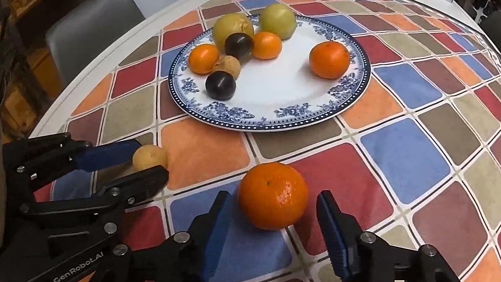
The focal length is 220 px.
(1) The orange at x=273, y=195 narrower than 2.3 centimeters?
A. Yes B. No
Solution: B
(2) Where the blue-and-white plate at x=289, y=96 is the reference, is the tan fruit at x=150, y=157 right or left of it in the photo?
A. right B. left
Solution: B
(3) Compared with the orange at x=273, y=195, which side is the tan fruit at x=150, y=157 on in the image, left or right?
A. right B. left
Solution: B
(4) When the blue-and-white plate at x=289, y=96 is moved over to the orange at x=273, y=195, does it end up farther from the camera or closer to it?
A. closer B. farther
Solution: A
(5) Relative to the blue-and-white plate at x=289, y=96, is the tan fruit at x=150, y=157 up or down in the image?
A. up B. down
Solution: B
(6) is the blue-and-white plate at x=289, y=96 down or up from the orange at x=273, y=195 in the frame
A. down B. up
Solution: B
